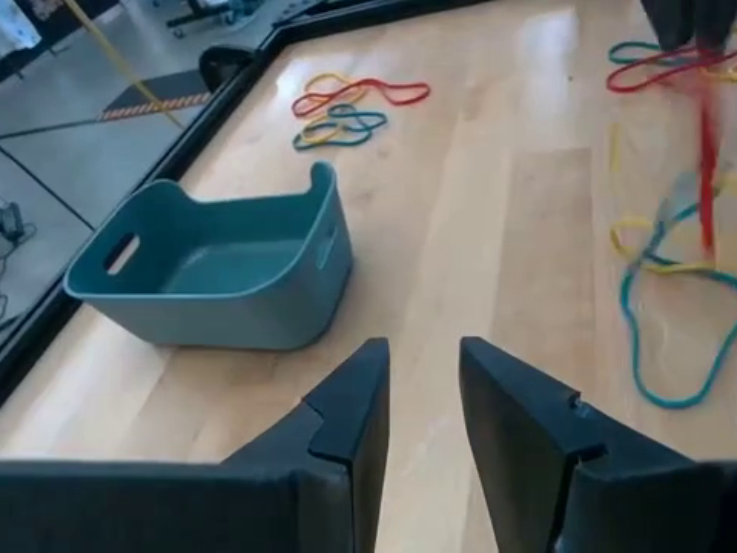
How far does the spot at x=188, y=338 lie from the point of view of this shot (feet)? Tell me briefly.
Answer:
Depth: 0.9 ft.
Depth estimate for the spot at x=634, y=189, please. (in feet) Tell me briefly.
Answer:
The spot at x=634, y=189 sits about 0.9 ft away.
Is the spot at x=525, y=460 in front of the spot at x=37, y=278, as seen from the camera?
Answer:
Yes
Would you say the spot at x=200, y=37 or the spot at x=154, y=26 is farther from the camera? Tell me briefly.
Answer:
I'd go with the spot at x=154, y=26.
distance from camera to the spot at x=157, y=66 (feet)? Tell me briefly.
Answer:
About 12.6 ft from the camera.
